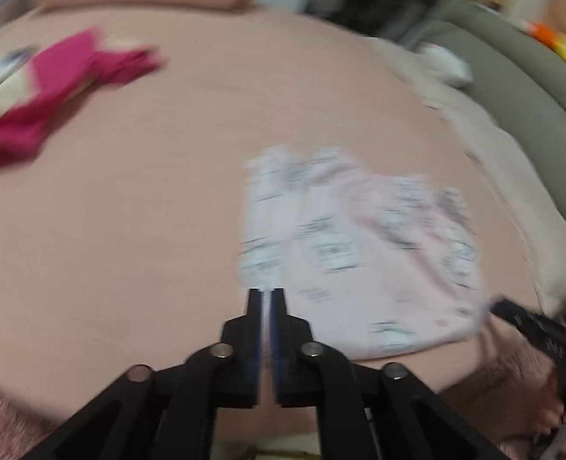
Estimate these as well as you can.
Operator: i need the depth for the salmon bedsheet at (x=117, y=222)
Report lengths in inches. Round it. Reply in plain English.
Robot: Relative to the camera, the salmon bedsheet at (x=117, y=222) sits at a depth of 7 inches.
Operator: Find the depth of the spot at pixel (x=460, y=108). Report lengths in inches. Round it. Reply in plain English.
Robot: The depth of the spot at pixel (x=460, y=108) is 29 inches.
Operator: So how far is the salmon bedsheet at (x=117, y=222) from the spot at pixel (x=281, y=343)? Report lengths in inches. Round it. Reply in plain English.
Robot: The straight-line distance between the salmon bedsheet at (x=117, y=222) and the spot at pixel (x=281, y=343) is 6 inches.
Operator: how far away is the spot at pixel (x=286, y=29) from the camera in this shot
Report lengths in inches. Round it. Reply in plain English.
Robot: From the lens, the spot at pixel (x=286, y=29) is about 27 inches away.
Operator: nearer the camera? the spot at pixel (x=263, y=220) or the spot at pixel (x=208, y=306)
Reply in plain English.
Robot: For the spot at pixel (x=263, y=220) versus the spot at pixel (x=208, y=306), closer to the camera is the spot at pixel (x=208, y=306).
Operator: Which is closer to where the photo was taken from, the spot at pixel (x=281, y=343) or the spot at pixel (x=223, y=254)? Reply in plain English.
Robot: When the spot at pixel (x=281, y=343) and the spot at pixel (x=223, y=254) are compared by distance to the camera, the closer is the spot at pixel (x=281, y=343).
